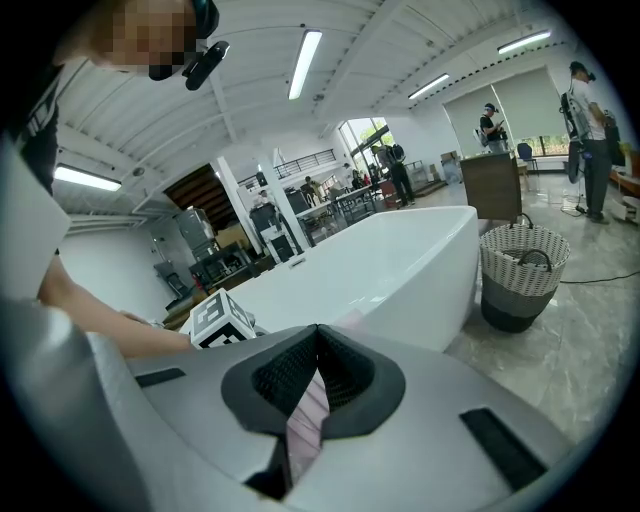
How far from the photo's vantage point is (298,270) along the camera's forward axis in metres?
0.915

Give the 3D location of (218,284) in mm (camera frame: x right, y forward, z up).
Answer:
(-1936, 2494, -578)

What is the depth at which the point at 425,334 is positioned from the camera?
408 mm

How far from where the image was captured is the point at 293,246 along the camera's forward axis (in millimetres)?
2697

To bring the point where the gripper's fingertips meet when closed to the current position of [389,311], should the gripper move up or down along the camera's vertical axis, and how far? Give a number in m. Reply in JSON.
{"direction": "down", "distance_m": 0.081}

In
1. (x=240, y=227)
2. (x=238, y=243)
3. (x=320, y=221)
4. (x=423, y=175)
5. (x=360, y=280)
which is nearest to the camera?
(x=360, y=280)

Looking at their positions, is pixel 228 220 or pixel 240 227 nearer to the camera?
pixel 240 227

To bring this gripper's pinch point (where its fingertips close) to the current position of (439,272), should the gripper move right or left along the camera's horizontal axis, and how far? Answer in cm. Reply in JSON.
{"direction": "right", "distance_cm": 35.5}

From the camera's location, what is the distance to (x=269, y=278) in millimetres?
871

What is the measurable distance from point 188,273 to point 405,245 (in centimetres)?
551.5

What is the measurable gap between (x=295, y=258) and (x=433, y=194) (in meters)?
4.268

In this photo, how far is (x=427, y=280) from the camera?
360 mm

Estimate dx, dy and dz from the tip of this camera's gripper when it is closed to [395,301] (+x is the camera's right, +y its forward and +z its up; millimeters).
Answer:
(179, 217, -58)

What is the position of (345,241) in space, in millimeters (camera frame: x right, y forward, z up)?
(161, 1007, 83)

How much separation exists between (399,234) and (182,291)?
487.6 centimetres

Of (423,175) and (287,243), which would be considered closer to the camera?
(287,243)

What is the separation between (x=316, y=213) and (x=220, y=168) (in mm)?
2294

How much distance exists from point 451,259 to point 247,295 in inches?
39.31

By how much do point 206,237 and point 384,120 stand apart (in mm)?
7007

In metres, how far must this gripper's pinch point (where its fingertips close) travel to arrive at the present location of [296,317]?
0.901

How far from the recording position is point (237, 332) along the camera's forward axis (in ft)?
0.547

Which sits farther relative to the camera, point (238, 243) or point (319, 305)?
point (238, 243)

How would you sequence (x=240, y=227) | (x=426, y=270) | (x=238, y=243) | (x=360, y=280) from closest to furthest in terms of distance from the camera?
(x=426, y=270) < (x=360, y=280) < (x=238, y=243) < (x=240, y=227)

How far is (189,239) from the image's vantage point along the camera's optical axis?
2568 millimetres

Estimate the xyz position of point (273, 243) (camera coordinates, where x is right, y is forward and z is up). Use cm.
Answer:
(-83.8, 256.5, 18.0)

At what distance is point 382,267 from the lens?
1.073 meters

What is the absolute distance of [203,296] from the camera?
8.547ft
